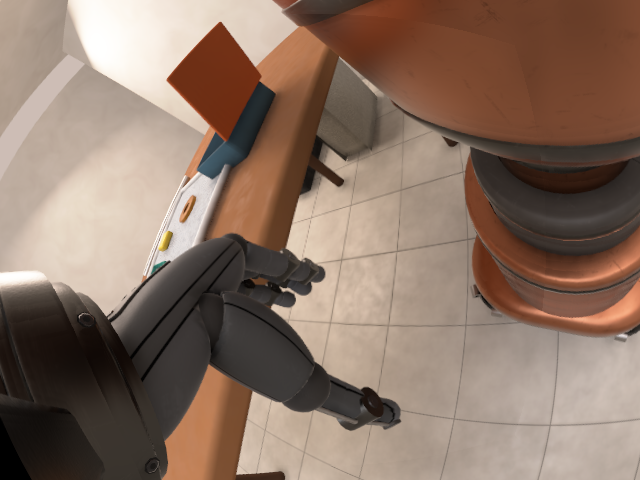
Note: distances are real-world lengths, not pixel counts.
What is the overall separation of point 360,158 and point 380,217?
18.27 inches

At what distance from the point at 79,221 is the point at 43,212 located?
0.471 m

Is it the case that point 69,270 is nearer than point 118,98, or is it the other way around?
point 69,270

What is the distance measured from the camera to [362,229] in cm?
132.6

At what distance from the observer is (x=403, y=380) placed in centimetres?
87.1

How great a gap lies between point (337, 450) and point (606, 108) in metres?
1.201

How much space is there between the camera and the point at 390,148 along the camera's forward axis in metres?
1.415

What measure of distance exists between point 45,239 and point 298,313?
9.594 feet

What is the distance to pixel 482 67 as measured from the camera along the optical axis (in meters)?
0.103

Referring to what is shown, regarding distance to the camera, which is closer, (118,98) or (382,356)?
(382,356)

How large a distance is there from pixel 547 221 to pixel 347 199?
4.132ft

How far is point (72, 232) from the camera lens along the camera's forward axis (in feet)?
7.625

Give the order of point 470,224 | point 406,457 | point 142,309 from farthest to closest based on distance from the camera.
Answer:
point 470,224, point 406,457, point 142,309

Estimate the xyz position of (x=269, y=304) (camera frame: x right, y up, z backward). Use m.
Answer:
(-0.032, -0.041, -0.180)

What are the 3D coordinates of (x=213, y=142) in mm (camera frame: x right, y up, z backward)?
(-230, 211, -569)

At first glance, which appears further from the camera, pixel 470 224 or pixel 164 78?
pixel 164 78

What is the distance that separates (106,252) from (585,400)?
375.8 centimetres

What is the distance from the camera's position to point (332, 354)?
3.742ft

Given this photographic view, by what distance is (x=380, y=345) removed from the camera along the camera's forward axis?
1.000m

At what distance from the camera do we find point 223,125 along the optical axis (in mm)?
420

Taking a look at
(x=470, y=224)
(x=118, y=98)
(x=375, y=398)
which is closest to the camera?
(x=375, y=398)

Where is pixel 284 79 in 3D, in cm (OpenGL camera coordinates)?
(-7.7, 34.7, -55.3)

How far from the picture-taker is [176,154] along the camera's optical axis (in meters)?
3.354
